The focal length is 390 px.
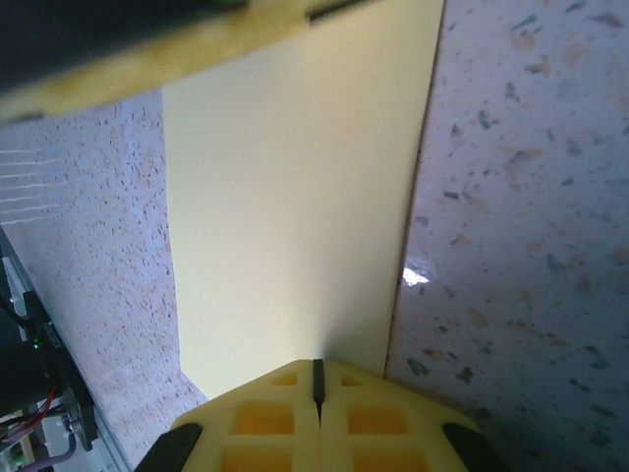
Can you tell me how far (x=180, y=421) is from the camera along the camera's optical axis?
0.209 ft

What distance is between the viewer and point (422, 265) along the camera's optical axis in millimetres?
69

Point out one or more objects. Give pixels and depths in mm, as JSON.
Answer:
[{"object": "paper", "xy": [296, 197], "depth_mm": 89}]

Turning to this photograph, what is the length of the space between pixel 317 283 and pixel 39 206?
31.5 cm

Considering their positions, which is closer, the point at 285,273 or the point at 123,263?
the point at 285,273

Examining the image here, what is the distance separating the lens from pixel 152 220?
151 millimetres

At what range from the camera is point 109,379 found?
265mm

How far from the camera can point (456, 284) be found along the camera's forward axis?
0.065 metres

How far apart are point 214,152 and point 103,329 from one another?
0.634 ft

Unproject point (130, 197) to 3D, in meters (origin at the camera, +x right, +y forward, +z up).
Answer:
(-0.079, 0.163, 0.018)

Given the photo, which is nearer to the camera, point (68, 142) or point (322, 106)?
point (322, 106)

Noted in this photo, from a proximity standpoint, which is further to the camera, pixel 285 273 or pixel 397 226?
pixel 285 273

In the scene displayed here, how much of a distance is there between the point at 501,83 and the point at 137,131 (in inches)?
5.14

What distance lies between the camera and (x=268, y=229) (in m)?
0.099

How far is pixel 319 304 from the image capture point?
91mm

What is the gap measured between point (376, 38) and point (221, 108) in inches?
2.01

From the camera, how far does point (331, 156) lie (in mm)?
79

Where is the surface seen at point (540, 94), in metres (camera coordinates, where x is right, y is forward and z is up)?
(0.030, 0.051, 0.019)
